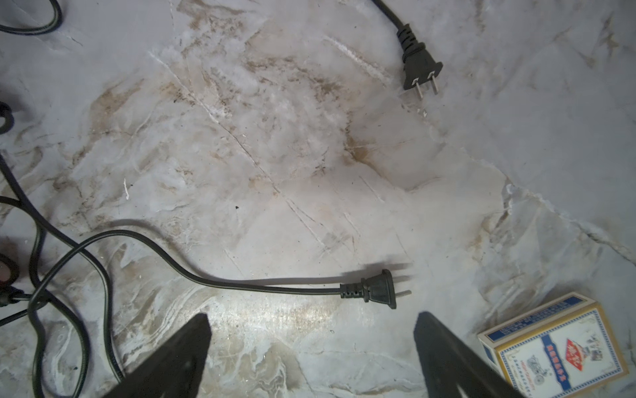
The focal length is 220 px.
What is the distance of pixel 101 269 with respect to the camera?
0.208 m

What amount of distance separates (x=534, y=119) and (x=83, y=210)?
1.346ft

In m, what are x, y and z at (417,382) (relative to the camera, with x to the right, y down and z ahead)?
(0.094, 0.155, 0.201)

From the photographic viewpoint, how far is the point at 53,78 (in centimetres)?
20.5

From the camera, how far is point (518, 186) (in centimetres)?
19.2

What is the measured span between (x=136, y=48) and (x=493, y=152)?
0.327 meters

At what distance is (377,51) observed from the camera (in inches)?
7.58

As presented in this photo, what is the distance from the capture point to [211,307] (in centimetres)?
20.5

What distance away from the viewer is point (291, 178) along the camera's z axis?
19.9 cm

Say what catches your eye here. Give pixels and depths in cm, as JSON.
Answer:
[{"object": "card box", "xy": [557, 347], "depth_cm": 17.8}]

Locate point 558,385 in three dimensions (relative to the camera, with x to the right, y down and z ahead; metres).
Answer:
(0.197, 0.140, 0.179)

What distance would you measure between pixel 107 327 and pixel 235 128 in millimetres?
212

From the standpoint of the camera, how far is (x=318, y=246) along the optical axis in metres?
0.200

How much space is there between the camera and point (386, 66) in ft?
0.632
